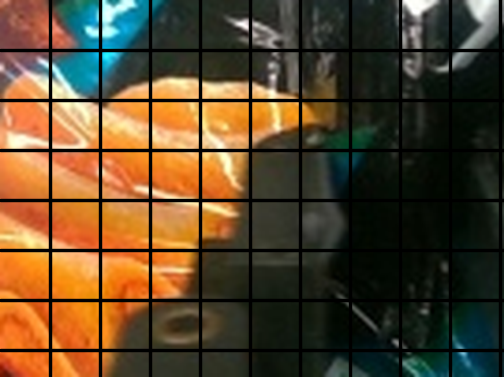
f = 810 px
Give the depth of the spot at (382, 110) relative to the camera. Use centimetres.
approximately 9.7 cm

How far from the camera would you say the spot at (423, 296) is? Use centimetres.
approximately 10.3 cm

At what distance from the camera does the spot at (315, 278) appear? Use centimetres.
approximately 7.6 cm

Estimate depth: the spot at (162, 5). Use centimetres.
approximately 12.1 cm

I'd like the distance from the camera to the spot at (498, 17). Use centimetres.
approximately 8.8 cm

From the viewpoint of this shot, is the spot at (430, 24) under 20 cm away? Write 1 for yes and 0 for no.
1

